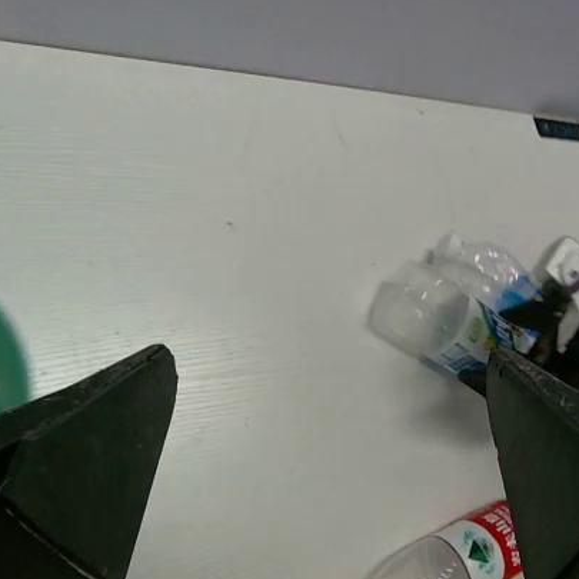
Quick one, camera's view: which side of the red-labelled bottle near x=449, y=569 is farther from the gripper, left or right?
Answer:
right
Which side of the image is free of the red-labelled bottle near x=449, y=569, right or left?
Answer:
left
